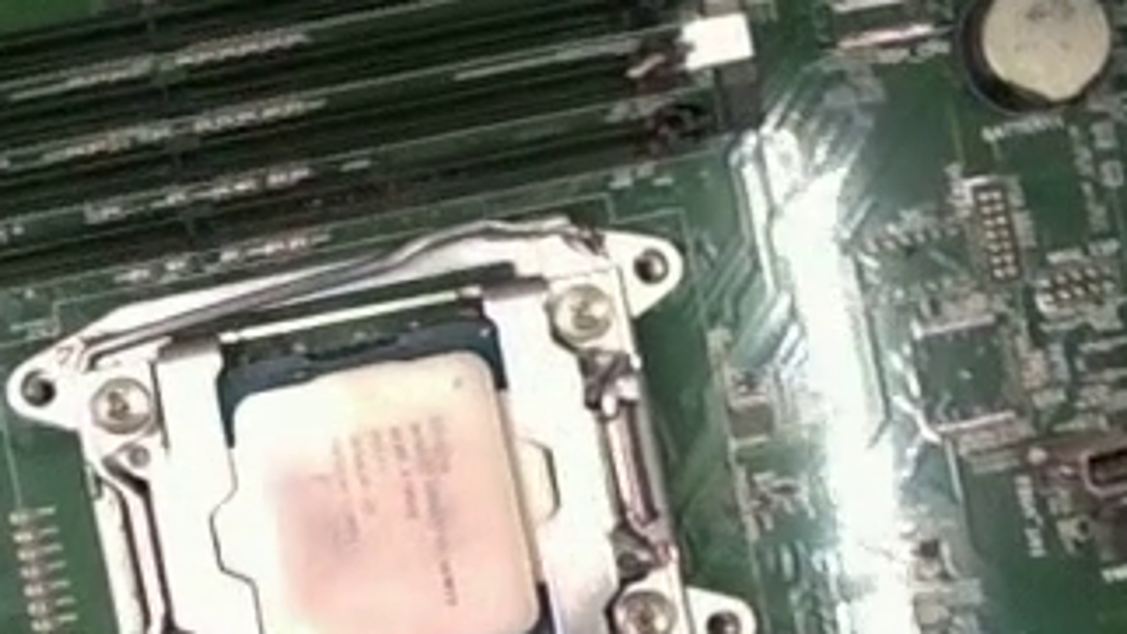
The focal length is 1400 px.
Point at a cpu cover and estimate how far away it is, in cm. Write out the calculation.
Location: (582, 499)
Edges: (111, 565), (653, 451)
Span in the image = √((653 - 111)² + (565 - 451)²) = 554 px
Physical span ≈ 8.2 cm
Distance from the camera = focal length · physical span / span in the image = 1400 · 8.2 / 554 = 20.7 cm
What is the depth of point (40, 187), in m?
0.206
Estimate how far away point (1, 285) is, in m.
0.208
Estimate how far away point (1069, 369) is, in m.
0.215
